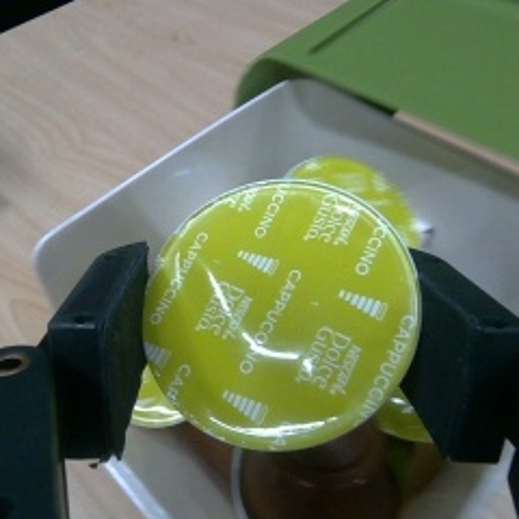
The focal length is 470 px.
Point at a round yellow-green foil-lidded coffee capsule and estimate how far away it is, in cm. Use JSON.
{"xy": [280, 318], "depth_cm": 8.3}
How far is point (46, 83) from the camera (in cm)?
40.7
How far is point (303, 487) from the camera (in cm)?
13.8
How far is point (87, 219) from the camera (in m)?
0.162
